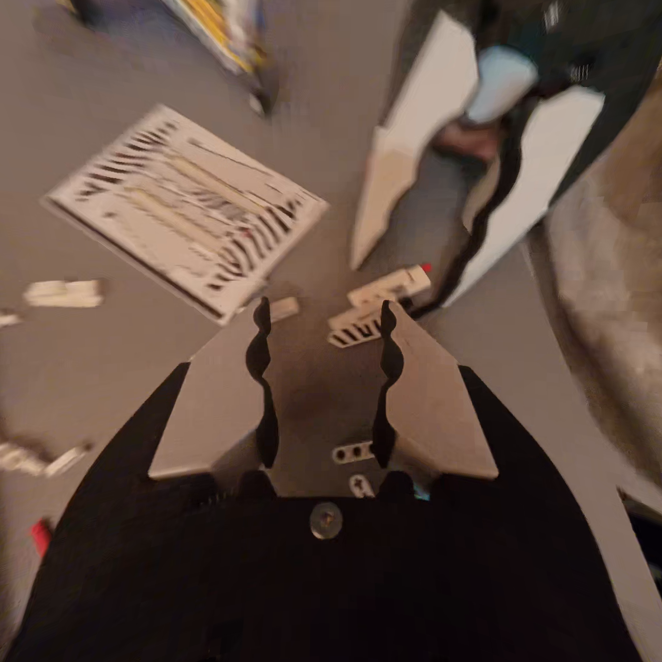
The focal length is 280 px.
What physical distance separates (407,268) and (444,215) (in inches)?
1.98

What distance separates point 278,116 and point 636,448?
0.336 metres

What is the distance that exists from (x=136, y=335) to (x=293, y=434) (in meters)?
0.102

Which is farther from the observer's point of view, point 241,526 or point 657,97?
point 657,97

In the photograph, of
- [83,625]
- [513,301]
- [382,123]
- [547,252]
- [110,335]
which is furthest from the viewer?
[547,252]

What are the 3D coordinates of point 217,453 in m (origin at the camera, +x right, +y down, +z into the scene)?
(-0.027, 0.029, 0.065)

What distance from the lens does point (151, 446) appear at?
0.219 feet

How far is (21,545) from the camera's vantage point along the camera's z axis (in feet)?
0.410

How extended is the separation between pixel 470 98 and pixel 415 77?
0.025 meters

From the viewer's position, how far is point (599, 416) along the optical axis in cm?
20.0

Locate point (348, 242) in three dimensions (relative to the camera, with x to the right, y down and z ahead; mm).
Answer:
(11, -58, 179)

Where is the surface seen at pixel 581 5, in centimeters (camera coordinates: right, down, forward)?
(8.9, -11.7, 9.9)

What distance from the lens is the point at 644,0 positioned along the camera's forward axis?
97mm

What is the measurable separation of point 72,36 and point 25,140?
106 mm

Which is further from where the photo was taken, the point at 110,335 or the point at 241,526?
the point at 110,335

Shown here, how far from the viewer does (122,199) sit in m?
0.176

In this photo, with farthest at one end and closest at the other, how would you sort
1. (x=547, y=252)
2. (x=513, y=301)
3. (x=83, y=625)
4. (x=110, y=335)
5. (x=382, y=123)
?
(x=547, y=252)
(x=513, y=301)
(x=110, y=335)
(x=382, y=123)
(x=83, y=625)

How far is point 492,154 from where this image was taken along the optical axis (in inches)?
6.66

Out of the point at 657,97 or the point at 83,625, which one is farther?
the point at 657,97

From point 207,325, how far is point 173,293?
0.028 meters

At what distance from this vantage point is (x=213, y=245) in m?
0.169

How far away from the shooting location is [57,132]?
189 mm

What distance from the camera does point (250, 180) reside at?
187mm
